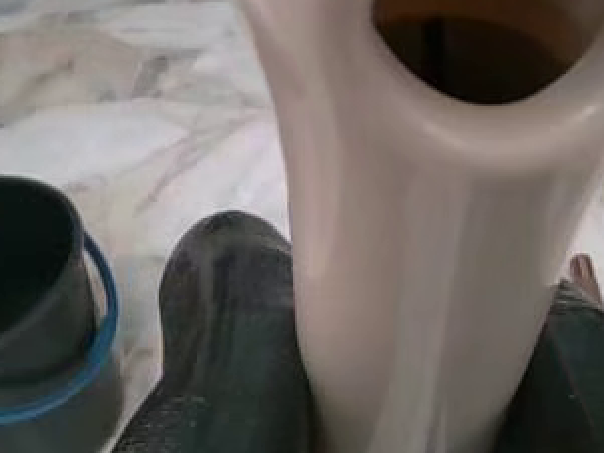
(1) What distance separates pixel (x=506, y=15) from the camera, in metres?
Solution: 0.062 m
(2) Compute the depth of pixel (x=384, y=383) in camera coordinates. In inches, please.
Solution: 2.7 in
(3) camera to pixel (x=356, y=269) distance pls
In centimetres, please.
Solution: 6.0 cm
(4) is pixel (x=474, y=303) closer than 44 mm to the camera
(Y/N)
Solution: N
